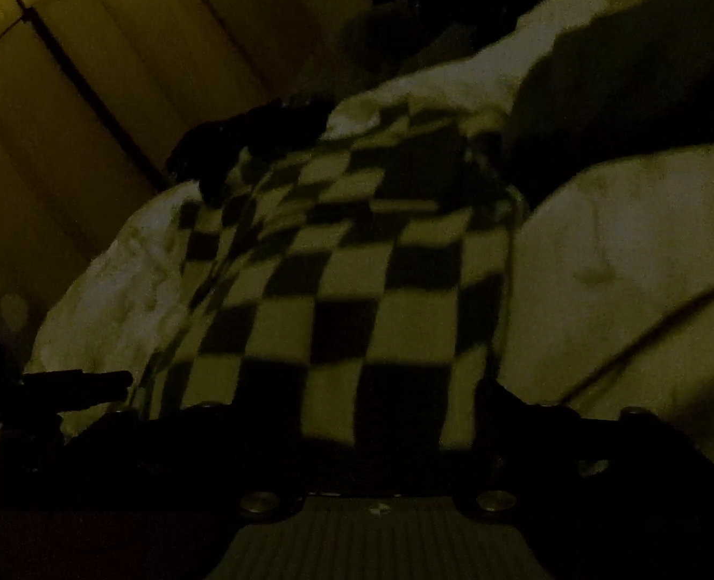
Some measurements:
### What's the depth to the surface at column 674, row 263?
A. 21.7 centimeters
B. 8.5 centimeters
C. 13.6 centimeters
C. 13.6 centimeters

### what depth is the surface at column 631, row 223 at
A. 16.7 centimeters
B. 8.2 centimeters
A. 16.7 centimeters

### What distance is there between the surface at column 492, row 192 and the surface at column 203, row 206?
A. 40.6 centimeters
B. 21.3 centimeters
A. 40.6 centimeters

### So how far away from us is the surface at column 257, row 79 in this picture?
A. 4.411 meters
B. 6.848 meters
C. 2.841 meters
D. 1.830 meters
D. 1.830 meters

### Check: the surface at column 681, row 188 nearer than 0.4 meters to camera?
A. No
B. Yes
B. Yes

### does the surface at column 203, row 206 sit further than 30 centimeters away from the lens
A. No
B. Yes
B. Yes

